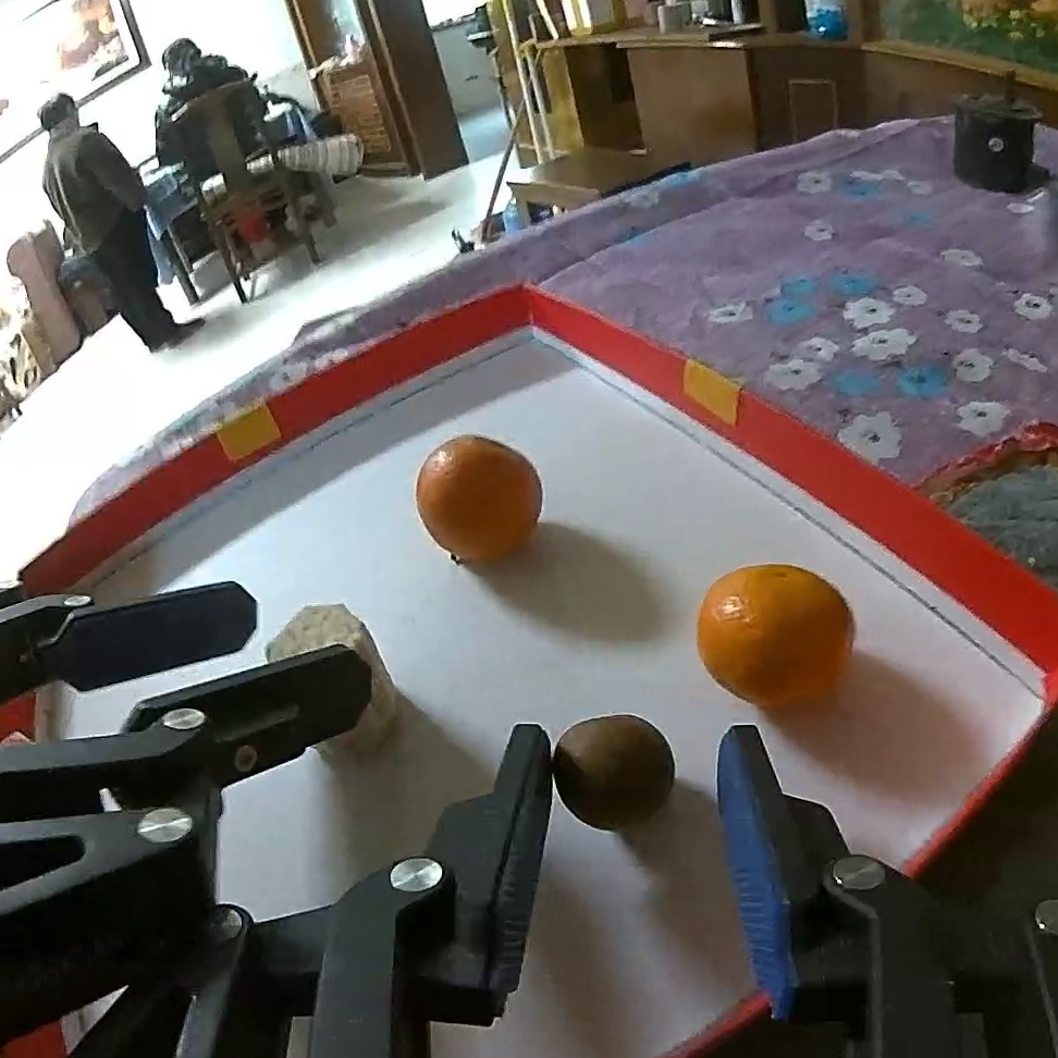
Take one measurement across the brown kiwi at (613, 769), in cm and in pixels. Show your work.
Physical span ≈ 2.2 cm
Edge pixels: (599, 717), (630, 827)
Span in the image = √((630 - 599)² + (827 - 717)²) = 114 px
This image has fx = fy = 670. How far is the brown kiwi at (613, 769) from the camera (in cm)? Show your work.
Depth = focal length · physical span / span in the image = 670 · 2.2 / 114 = 12.9 cm
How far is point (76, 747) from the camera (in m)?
0.07
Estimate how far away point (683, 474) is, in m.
0.20
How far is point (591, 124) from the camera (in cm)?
175.9
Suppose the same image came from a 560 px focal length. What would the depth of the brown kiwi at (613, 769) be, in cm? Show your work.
Depth = focal length · physical span / span in the image = 560 · 2.2 / 114 = 10.8 cm
